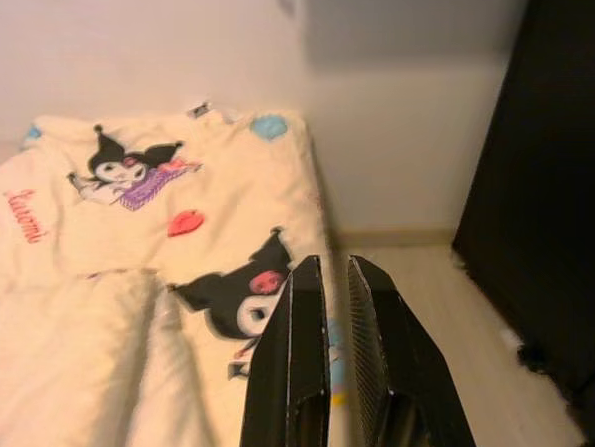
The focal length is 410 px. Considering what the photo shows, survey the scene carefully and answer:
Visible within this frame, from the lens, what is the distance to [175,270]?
24.26 inches

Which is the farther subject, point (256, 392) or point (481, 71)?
point (481, 71)

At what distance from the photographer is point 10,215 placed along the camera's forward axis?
0.702 meters

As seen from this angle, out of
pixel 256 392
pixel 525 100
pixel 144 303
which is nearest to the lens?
pixel 256 392

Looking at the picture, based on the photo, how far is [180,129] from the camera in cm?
93.3

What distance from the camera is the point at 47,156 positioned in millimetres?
841

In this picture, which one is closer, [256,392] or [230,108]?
[256,392]

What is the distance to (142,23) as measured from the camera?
85.9 centimetres

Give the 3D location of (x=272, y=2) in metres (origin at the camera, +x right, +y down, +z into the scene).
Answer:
(-0.052, -0.461, 0.840)

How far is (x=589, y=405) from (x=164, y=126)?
108.1 cm

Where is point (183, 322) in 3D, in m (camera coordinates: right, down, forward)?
(-0.147, 0.128, 0.529)

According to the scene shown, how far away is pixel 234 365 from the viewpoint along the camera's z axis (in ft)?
1.534

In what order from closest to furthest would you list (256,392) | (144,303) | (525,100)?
1. (256,392)
2. (144,303)
3. (525,100)

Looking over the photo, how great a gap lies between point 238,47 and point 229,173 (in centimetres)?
29.5

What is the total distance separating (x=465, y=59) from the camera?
0.913 metres

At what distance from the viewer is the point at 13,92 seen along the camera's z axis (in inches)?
36.71

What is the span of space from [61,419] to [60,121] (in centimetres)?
76.5

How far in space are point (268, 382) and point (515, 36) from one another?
3.441ft

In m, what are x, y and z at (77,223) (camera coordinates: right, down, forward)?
(-0.383, 0.000, 0.710)

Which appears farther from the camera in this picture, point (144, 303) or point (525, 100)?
point (525, 100)

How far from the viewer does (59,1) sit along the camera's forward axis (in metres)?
0.830

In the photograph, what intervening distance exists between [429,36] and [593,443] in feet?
2.974

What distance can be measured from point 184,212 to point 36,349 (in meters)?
0.341
